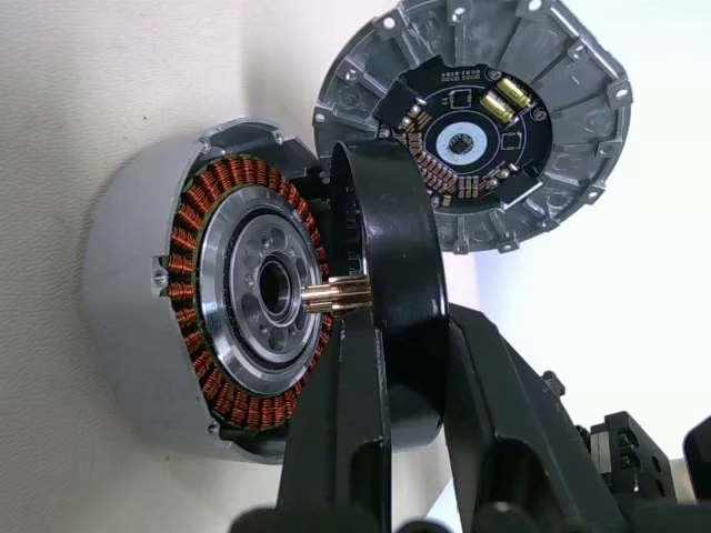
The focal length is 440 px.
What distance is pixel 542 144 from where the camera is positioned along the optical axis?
0.426 feet

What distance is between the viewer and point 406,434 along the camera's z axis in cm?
8.8

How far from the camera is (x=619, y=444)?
0.19 metres

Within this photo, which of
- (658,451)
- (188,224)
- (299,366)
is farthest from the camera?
(658,451)

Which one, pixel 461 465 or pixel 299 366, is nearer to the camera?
pixel 461 465

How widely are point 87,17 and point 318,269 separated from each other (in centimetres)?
8.9

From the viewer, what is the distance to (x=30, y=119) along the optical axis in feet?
0.27

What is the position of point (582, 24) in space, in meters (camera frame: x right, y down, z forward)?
(0.054, -0.059, 0.104)

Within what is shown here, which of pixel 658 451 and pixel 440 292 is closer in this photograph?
pixel 440 292

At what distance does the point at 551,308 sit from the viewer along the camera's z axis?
639 mm

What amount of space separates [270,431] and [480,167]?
0.332 feet

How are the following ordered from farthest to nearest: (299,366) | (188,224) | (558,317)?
(558,317)
(299,366)
(188,224)

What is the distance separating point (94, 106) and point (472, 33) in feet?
0.30

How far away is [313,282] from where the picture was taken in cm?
14.3

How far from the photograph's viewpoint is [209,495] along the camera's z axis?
125mm

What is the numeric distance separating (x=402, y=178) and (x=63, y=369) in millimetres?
81

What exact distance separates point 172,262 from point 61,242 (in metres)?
0.02

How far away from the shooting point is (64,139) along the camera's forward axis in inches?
3.50

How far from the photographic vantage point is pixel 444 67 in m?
0.12

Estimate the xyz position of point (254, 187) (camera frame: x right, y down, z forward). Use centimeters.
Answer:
(-2.8, -2.3, 12.2)

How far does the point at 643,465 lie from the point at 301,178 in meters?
0.18

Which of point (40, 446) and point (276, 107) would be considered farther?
point (276, 107)

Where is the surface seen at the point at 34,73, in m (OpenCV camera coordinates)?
(-0.062, -0.038, 0.083)
